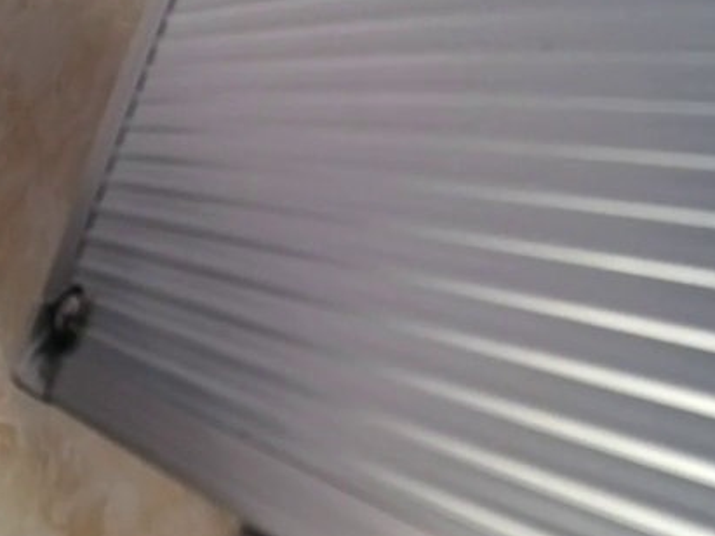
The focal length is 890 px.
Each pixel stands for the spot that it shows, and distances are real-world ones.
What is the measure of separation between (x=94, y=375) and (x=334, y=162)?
50mm

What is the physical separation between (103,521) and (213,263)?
13.5 centimetres

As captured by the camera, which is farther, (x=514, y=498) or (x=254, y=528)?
(x=254, y=528)

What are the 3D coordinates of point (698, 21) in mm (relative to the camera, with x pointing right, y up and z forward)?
(30, 22, 74)

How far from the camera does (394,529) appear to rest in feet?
0.26

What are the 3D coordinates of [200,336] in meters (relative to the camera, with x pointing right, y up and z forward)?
(-0.020, -0.009, 0.110)

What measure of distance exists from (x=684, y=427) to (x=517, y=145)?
0.03 meters

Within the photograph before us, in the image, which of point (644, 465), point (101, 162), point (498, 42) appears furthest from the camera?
point (101, 162)

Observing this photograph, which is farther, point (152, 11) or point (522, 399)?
point (152, 11)

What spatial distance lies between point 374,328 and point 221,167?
41mm

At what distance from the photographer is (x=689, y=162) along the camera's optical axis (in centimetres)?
7.1

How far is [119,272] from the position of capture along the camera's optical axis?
128mm

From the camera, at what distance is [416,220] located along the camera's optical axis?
90 mm

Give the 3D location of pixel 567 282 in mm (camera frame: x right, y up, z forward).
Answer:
(18, -1, 75)

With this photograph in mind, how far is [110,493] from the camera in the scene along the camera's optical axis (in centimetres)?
22.1

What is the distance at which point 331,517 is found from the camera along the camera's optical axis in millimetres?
85

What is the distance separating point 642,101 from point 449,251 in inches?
0.90

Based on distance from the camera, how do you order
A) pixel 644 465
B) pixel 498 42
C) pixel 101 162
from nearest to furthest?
pixel 644 465 → pixel 498 42 → pixel 101 162

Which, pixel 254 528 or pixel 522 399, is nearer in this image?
pixel 522 399

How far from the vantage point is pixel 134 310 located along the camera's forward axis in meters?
0.12

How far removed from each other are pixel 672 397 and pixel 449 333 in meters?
0.02

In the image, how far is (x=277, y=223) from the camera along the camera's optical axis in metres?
0.11

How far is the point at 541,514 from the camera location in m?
0.07
